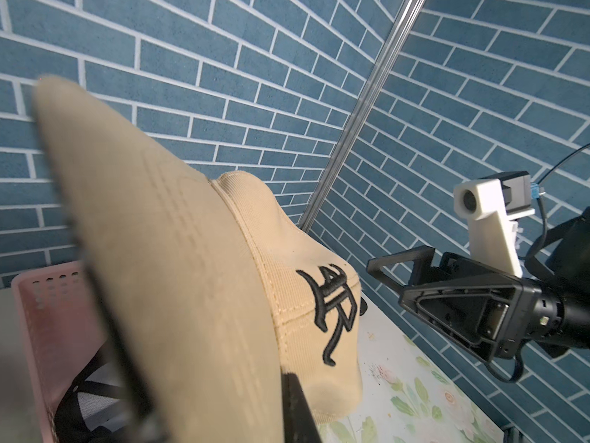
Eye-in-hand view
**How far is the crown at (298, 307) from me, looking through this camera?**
10 cm

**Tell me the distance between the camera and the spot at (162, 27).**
34 cm

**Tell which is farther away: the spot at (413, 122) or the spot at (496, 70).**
the spot at (413, 122)

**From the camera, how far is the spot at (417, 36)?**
64 cm

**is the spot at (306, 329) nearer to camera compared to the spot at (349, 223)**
yes

